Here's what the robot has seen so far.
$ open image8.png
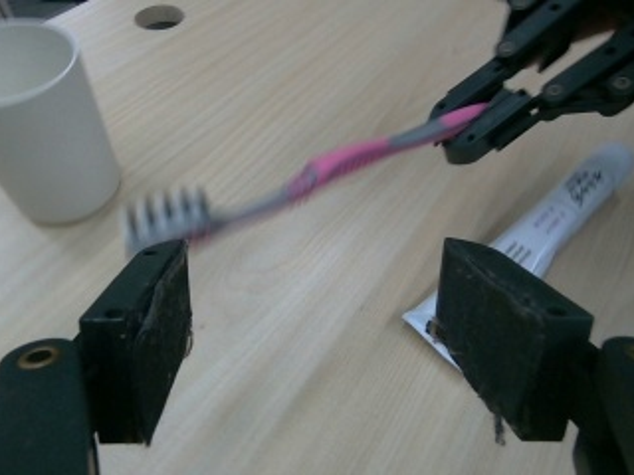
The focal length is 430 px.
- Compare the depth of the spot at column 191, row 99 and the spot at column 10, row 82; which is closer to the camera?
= spot at column 10, row 82
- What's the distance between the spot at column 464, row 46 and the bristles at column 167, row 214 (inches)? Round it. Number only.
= 15
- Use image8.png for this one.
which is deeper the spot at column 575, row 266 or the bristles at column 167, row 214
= spot at column 575, row 266
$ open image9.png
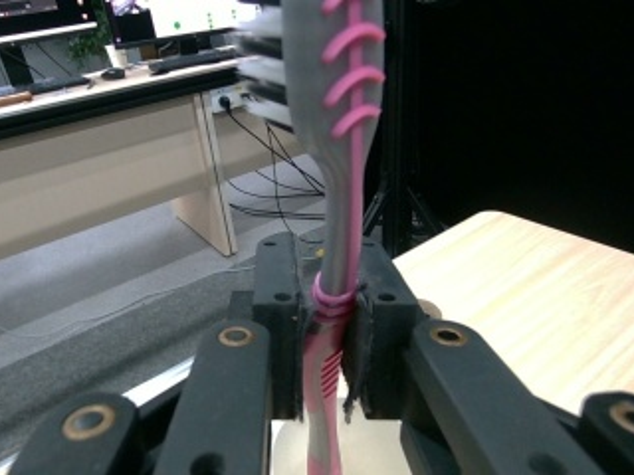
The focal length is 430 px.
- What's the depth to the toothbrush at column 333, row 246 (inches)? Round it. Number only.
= 3
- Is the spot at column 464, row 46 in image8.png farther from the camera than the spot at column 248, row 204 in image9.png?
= Nope
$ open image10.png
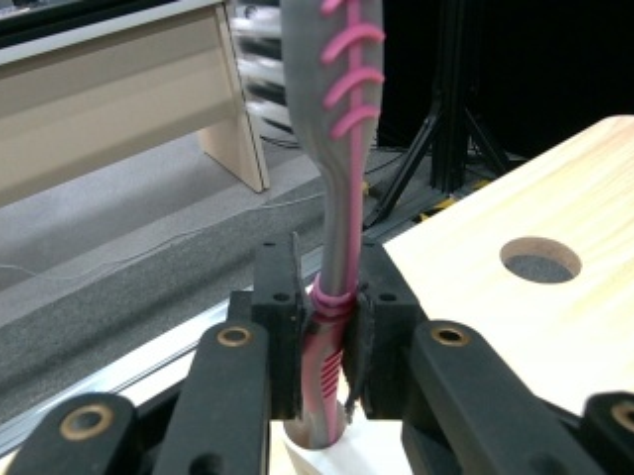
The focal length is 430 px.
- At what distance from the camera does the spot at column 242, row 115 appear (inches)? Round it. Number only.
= 59
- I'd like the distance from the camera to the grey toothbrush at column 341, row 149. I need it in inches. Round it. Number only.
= 3
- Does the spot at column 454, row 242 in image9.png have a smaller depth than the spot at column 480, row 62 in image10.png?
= Yep
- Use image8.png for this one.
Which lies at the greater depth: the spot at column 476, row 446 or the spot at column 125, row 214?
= spot at column 125, row 214
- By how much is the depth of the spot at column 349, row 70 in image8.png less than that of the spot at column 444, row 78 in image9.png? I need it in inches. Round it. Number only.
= 35
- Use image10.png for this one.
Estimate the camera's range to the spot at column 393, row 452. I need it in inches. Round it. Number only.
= 5
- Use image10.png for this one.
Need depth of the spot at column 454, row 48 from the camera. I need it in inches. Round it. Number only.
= 46
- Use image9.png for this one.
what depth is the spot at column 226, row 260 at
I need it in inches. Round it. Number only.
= 71
